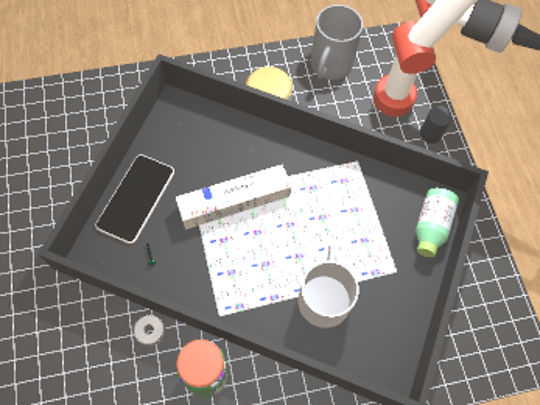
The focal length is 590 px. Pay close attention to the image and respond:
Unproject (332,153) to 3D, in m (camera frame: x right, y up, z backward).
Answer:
(0.111, 0.088, -1.045)

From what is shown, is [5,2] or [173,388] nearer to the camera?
[173,388]

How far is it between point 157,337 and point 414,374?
39.4 cm

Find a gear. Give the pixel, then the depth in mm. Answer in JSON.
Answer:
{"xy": [145, 326], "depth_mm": 899}

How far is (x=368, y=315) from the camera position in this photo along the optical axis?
3.054 ft

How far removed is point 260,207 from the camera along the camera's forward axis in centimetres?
99.9

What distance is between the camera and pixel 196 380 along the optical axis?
0.768 metres

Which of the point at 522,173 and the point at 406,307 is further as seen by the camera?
the point at 522,173

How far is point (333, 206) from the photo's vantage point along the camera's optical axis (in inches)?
39.53

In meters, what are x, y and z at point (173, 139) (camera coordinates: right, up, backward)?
(-0.172, 0.112, -1.048)

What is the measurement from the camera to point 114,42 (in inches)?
74.99

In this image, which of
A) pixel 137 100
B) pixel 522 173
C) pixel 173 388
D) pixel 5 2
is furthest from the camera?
pixel 5 2

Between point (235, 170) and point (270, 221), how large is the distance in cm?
11.3

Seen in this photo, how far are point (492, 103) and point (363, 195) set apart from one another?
1.047 metres

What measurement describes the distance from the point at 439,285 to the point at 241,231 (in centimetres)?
33.6

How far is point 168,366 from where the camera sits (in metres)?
0.895

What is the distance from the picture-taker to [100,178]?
96.9 centimetres

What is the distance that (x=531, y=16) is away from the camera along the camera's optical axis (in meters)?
2.002

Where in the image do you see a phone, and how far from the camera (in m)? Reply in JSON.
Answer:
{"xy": [134, 200], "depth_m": 0.990}
